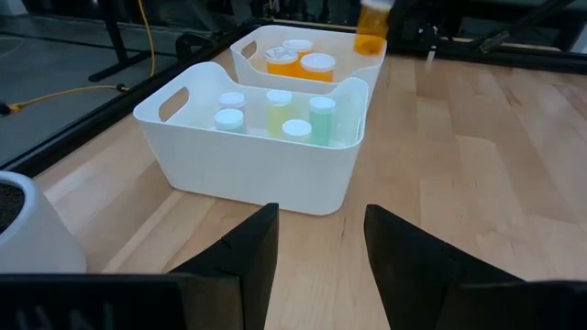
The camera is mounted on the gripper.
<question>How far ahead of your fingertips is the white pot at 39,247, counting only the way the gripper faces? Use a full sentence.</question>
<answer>For the fingertips to be even with the white pot at 39,247, the arm must advance 4.9 centimeters.</answer>
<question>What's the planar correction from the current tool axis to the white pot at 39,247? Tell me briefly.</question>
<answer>Go 16.0 centimeters left and 4.7 centimeters down.</answer>
